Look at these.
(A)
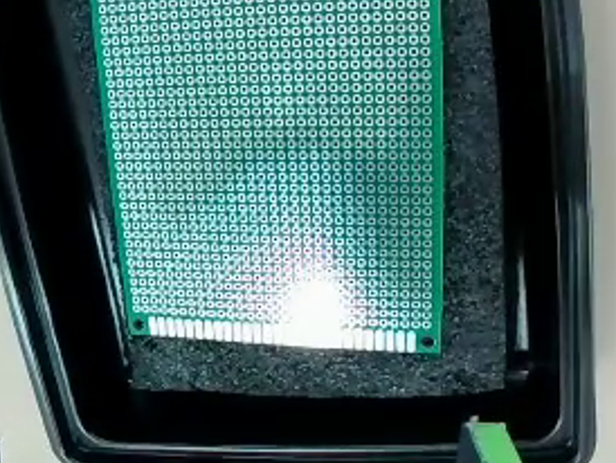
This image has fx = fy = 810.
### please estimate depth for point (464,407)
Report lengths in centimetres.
Point (464,407) sits about 19.5 cm away.

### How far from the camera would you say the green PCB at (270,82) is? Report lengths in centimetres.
I'd estimate 17.8 cm.

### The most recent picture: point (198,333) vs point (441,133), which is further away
Point (198,333) is more distant.

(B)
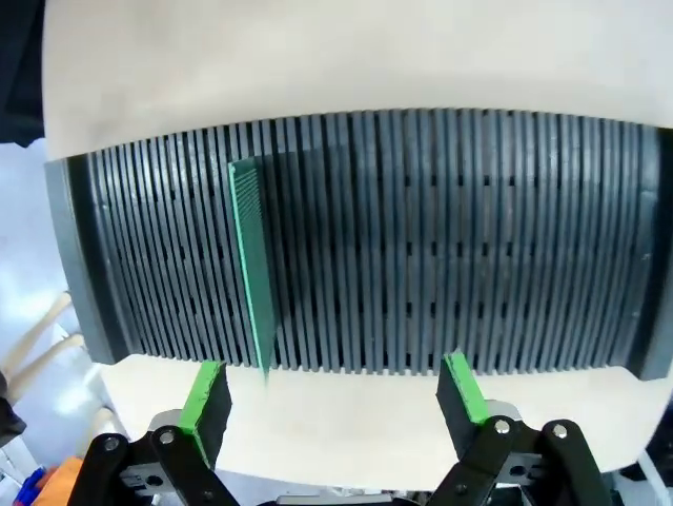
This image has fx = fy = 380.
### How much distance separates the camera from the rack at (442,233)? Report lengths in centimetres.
Estimated at 22.4 cm.

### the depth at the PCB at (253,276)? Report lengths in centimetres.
About 20.9 cm.

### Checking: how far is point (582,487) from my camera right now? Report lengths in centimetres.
Maybe 6.4 cm.

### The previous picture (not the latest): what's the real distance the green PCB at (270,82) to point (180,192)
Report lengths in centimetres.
They're about 3.5 cm apart.

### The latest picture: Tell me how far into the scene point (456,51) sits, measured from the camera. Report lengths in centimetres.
It's 20.9 cm away.

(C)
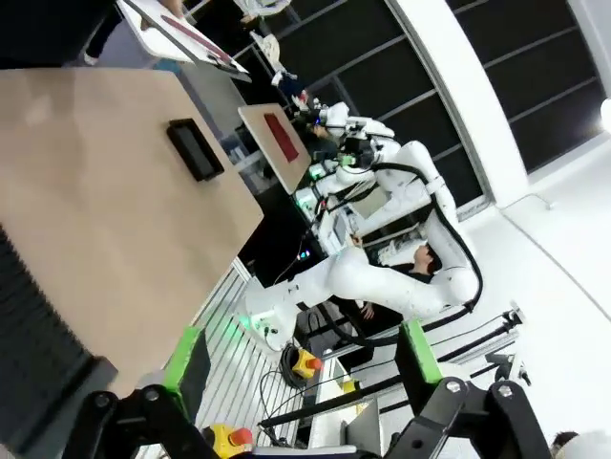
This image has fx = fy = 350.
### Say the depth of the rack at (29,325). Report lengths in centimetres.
The rack at (29,325) sits about 30.1 cm away.

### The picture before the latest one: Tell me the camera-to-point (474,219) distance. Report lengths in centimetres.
21.9 cm, roughly.

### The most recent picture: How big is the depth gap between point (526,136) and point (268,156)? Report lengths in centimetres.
That's about 223.2 cm.

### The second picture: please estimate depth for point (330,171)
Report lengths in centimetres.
Looks like 22.6 cm.

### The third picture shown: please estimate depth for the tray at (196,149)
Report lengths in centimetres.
Looks like 90.6 cm.

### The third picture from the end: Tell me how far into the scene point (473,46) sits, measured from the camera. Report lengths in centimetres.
16.8 cm, roughly.

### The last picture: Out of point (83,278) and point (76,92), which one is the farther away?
Point (76,92) is farther.

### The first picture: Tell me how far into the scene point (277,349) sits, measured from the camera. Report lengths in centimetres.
The depth is 20.2 cm.

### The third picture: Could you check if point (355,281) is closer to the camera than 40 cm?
no

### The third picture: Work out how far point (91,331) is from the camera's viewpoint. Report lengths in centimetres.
40.6 cm from the camera.

